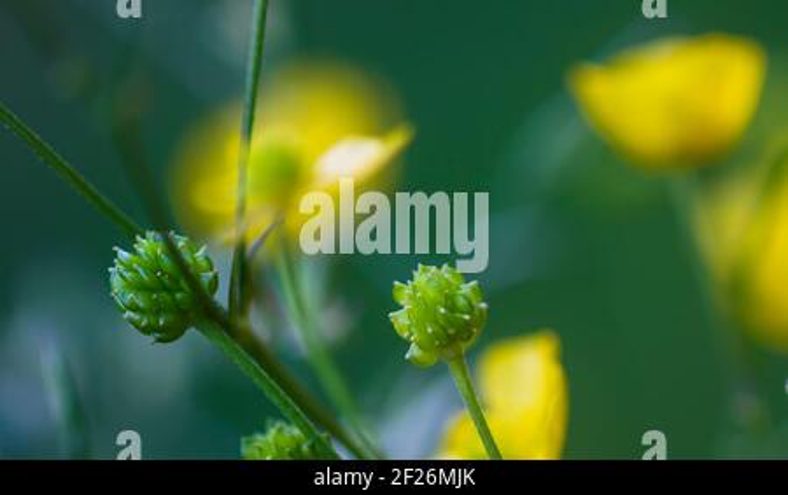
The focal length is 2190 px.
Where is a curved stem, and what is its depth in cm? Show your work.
Location: (319, 348)
Edges: (279, 247), (368, 455)
Size in the image = √((368 - 279)² + (455 - 247)²) = 226 px
Real size ≈ 1.8 cm
Depth = focal length × real size / size in the image = 2190 × 1.8 / 226 = 17.4 cm
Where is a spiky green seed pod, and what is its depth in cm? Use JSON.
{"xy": [160, 285], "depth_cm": 15.2}
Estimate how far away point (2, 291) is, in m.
0.25
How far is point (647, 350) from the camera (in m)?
0.24
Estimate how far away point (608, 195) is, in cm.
22.7
